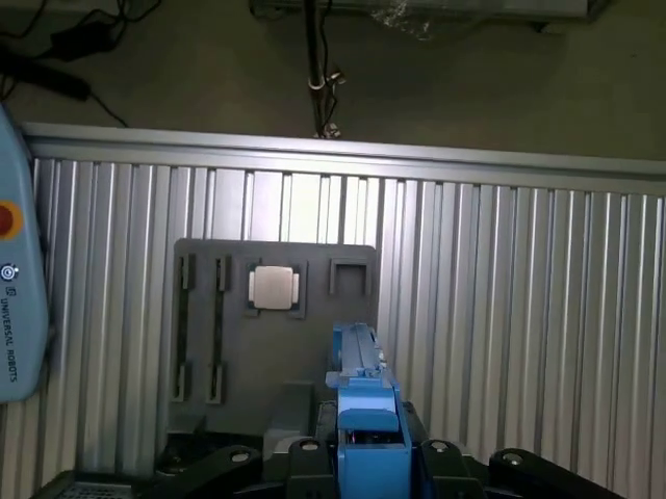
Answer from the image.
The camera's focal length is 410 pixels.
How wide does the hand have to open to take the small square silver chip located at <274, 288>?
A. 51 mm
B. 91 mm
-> A
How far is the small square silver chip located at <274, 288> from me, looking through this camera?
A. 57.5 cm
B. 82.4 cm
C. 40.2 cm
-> C
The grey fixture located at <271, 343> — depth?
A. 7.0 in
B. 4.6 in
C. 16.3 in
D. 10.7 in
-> C
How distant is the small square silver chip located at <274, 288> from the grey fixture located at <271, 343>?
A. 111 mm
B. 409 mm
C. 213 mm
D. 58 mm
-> D
